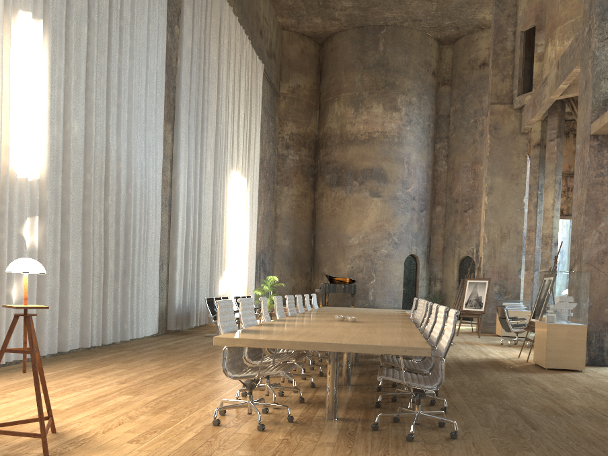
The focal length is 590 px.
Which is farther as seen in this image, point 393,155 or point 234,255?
point 393,155

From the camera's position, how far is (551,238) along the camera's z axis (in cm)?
1579

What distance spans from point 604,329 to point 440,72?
18.3 meters

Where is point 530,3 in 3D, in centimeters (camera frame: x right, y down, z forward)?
(613, -603, 1691)

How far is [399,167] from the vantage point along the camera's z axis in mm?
24173

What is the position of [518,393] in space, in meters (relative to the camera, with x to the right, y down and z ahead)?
(2.51, 1.92, 6.68)

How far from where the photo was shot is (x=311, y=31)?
83.5ft

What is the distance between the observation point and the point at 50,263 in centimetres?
816

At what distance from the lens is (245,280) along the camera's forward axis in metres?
18.9

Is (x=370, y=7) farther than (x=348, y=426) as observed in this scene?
Yes

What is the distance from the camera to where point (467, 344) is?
12987 millimetres

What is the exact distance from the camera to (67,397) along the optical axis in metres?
5.56

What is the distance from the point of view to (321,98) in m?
26.2

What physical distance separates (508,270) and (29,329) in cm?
1491

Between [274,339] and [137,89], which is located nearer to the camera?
[274,339]

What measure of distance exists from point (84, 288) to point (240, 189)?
9588mm

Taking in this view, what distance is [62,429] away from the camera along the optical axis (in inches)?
172

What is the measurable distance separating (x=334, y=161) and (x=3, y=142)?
18.4m

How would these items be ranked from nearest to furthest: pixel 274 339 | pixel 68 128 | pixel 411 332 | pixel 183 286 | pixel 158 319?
pixel 274 339
pixel 411 332
pixel 68 128
pixel 158 319
pixel 183 286

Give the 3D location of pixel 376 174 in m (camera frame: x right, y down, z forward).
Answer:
(2.91, -2.10, 24.05)

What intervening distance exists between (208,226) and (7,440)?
11.2 meters

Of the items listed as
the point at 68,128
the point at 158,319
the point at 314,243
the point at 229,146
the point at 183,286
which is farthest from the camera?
the point at 314,243

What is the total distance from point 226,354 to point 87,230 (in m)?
5.27
